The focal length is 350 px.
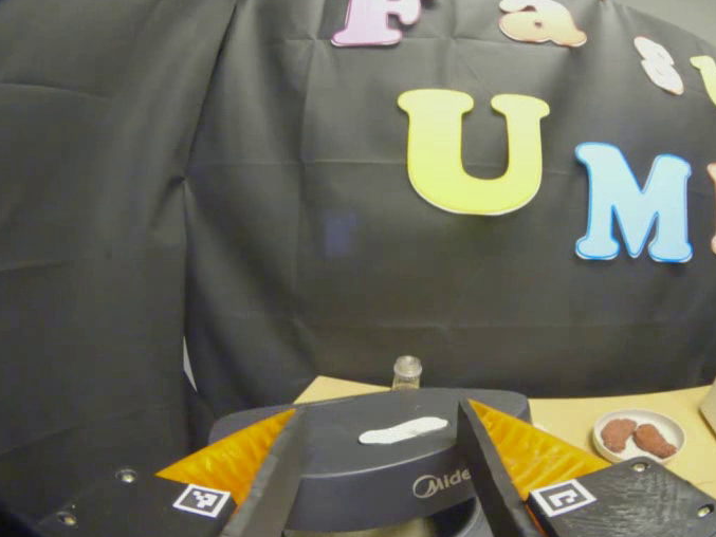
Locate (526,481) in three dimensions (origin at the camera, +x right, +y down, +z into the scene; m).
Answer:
(0.050, 0.077, 0.076)

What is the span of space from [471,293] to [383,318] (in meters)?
0.21

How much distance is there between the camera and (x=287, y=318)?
798 millimetres

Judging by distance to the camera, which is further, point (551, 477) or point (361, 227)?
point (361, 227)

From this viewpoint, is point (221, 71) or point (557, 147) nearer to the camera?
point (557, 147)

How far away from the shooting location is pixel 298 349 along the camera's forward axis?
2.648ft

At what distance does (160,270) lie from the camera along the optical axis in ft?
2.47

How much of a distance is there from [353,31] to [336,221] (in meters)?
0.63

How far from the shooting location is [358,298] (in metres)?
0.76

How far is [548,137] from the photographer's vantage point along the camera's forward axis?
2.076 ft

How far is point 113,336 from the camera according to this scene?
62.3 cm

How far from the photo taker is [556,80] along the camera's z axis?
2.015ft

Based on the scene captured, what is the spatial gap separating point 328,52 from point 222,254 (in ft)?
2.21

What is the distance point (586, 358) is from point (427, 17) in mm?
1127

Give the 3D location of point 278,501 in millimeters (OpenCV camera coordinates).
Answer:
(-29, 92, 89)

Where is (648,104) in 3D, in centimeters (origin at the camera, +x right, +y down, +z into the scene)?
(77.8, -49.8, 54.7)

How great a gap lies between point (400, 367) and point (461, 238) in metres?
0.37

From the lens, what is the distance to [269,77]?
0.78m

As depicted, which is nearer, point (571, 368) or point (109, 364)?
point (109, 364)

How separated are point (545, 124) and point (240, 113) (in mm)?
771

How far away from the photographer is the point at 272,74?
774 mm
